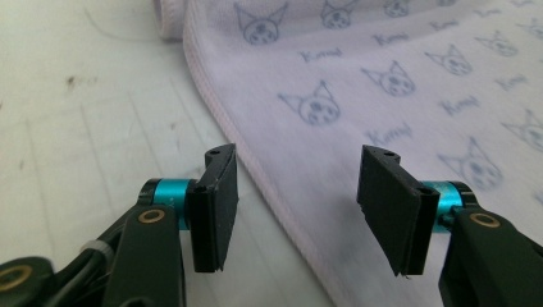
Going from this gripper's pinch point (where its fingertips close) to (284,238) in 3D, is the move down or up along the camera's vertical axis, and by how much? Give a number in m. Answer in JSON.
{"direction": "down", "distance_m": 0.025}

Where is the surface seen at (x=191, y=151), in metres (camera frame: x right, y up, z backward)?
(-0.034, 0.001, -0.117)

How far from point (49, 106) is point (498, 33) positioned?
0.296 meters

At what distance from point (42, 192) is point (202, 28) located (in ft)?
0.335

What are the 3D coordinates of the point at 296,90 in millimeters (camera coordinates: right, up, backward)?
(13, 33, -146)

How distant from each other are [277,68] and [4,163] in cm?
12.4

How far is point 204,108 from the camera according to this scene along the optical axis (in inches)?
5.11

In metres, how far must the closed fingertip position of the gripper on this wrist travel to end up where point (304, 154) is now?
0.015

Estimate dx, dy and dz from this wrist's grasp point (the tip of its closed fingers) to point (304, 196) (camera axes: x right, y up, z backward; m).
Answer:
(0.004, -0.010, -0.001)

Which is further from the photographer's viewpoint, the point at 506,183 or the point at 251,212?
the point at 506,183

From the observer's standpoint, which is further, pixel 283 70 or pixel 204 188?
pixel 283 70

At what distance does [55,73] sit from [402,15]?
215 mm

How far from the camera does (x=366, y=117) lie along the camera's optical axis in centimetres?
14.4

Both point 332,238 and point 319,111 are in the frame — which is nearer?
point 332,238

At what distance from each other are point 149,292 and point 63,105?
0.355ft

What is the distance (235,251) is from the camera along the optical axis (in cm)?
9.9

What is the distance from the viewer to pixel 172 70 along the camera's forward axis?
13.9 cm

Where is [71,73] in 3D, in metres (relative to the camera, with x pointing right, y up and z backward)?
(-0.093, 0.037, -0.128)

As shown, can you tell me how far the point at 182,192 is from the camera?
0.242 ft

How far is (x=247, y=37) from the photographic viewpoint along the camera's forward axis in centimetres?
15.4

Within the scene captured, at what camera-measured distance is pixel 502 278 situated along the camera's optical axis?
5.1 centimetres

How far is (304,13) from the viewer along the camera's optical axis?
165mm

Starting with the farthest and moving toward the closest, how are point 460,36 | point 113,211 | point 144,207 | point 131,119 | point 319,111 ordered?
point 460,36 > point 319,111 > point 131,119 > point 113,211 > point 144,207

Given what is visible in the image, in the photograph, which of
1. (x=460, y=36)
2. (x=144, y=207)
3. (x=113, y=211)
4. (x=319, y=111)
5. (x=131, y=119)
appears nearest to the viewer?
(x=144, y=207)

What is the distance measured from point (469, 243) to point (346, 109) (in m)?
0.095

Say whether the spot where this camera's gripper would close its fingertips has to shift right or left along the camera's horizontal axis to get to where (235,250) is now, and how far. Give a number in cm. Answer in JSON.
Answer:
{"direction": "left", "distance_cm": 2.3}

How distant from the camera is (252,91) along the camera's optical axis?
0.140 m
